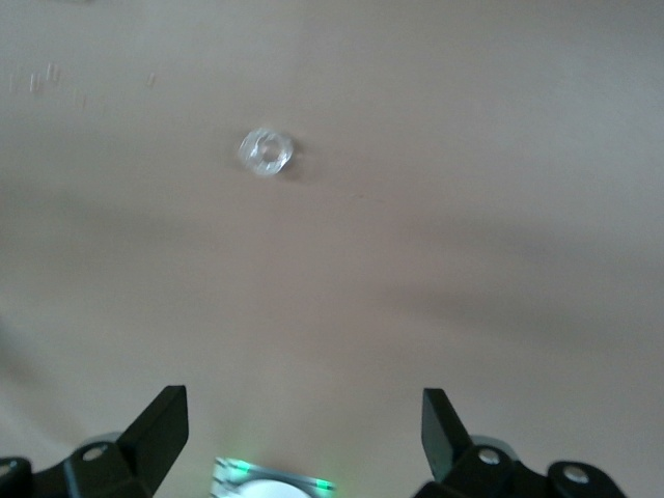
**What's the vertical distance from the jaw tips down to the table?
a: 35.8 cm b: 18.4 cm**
a: 35.8 cm

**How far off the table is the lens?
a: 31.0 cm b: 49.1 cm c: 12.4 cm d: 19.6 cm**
b: 49.1 cm

